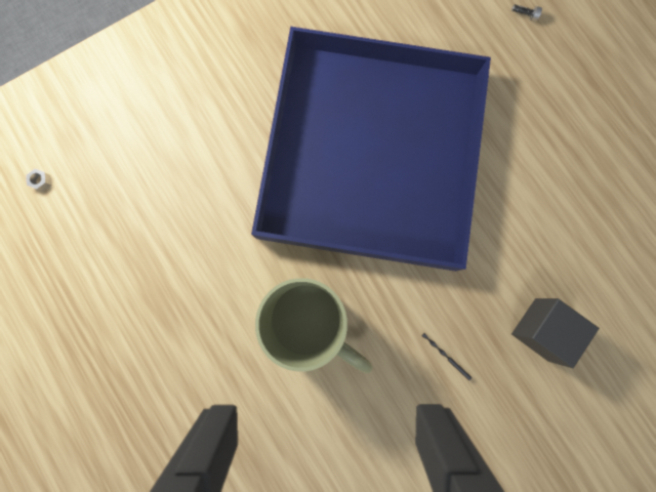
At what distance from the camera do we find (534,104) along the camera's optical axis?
0.454m

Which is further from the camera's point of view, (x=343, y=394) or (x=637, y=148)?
(x=637, y=148)

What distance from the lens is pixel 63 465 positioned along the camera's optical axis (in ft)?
1.318

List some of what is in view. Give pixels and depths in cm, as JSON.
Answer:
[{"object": "tray", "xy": [374, 150], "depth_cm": 44.2}, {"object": "bolt", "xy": [528, 11], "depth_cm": 45.7}, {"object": "mug", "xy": [304, 327], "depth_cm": 41.7}, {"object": "cube", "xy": [556, 331], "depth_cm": 37.7}, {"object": "nut", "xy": [35, 175], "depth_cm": 43.4}]

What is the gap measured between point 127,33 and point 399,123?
12.55 inches

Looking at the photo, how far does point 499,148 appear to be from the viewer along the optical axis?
1.466 feet

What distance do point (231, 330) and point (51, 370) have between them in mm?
182

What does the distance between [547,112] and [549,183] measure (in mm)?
81

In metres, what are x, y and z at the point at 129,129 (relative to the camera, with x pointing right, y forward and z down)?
(-0.214, 0.447, -0.126)

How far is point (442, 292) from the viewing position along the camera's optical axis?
426mm

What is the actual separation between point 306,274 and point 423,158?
0.175m

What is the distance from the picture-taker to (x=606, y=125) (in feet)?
1.480

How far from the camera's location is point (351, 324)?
1.382 feet

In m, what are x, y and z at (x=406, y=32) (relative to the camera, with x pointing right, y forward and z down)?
(0.088, 0.464, -0.240)

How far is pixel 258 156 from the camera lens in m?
0.444

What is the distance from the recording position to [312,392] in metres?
0.412

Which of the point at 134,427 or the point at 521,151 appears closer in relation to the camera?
the point at 134,427
